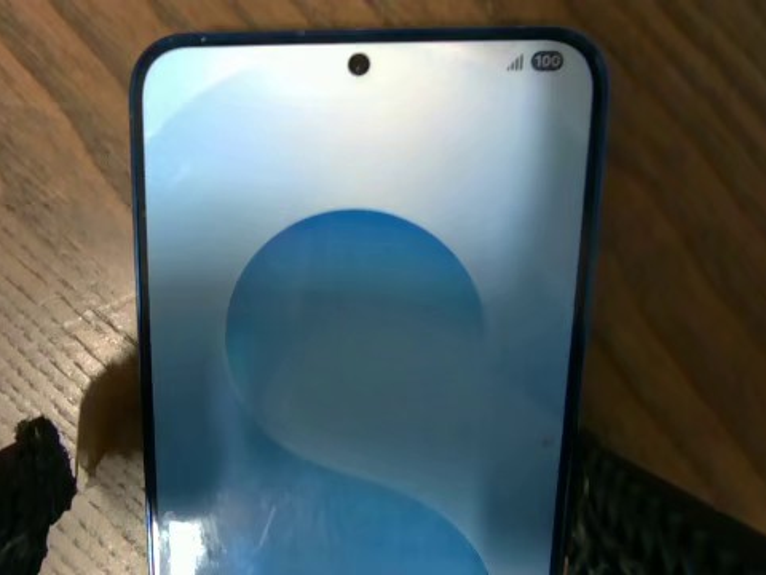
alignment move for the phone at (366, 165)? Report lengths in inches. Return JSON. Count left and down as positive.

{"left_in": -0.4, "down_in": -2.1}

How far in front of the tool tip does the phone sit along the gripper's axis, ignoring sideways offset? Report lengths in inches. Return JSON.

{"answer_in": 0.7}

